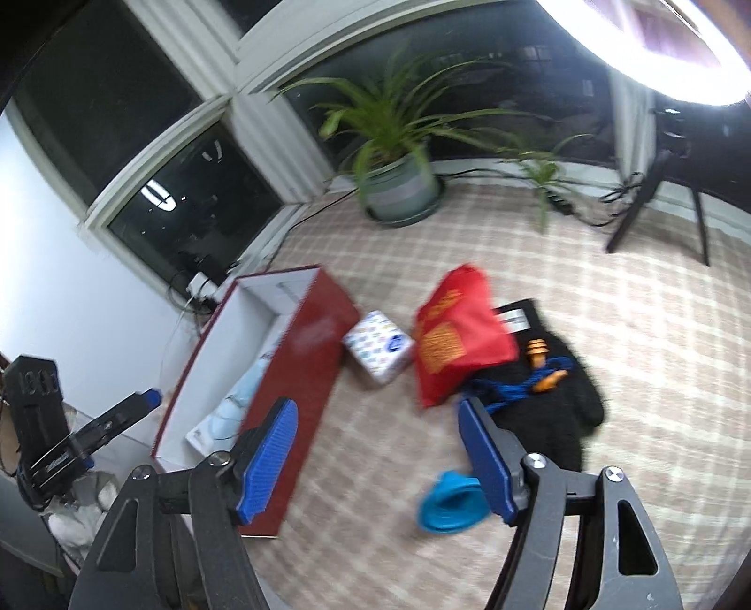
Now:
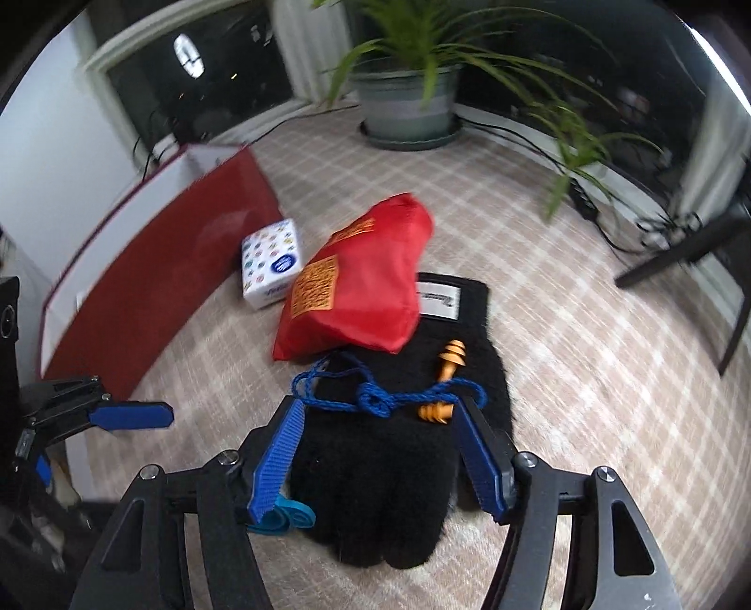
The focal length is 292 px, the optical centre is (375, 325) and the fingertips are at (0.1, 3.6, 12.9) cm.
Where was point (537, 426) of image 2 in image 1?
[602, 366]
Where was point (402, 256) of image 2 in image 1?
[485, 304]
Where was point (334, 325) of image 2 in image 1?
[471, 362]
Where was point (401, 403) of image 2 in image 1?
[523, 389]
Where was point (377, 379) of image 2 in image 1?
[502, 382]
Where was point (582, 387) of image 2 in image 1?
[616, 329]
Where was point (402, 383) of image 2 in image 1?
[515, 379]
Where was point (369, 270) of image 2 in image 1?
[472, 321]
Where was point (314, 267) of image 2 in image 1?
[431, 335]
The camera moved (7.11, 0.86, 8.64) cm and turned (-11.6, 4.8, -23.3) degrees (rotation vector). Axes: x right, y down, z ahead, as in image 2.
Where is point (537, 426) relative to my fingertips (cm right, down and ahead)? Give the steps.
In image 1: (602, 366)
Lens distortion: too large to triangulate
Depth by eye ~ 15.7 cm
Right of the camera ~ 10.3 cm
Down from the camera ~ 6.5 cm
Offset = (right, down, depth) - fingertips = (10.3, 6.5, 15.7) - (0.1, 3.6, 12.9) = (10.2, 2.9, 2.8) cm
If I closed now, would that point be between the fingertips? no
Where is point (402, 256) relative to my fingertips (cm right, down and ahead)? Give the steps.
In image 1: (485, 304)
Lens distortion: too large to triangulate
Depth by eye ~ 16.3 cm
Right of the camera = (x - centre x) * depth / focal length = (402 - 375) * 16.3 / 292 = 1.5 cm
Down from the camera = (y - centre y) * depth / focal length = (256 - 325) * 16.3 / 292 = -3.9 cm
Offset = (right, down, depth) - fingertips = (1.5, -3.9, 16.3) - (0.1, 3.6, 12.9) = (1.4, -7.5, 3.4) cm
If I closed now, would that point be between the fingertips? no
